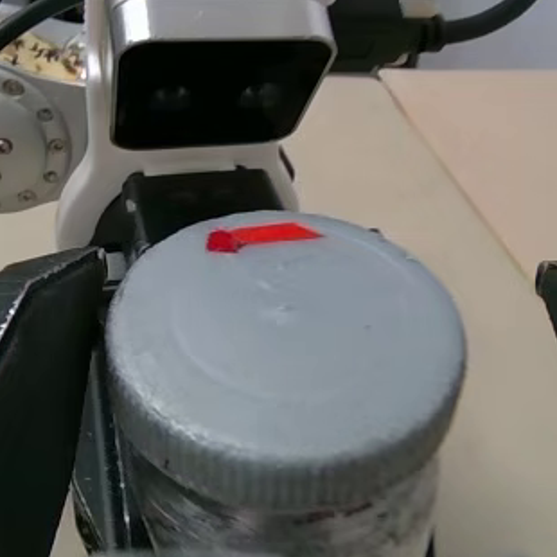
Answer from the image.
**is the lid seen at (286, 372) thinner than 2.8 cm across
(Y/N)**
N

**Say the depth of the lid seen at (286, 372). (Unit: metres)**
Its depth is about 0.081 m.

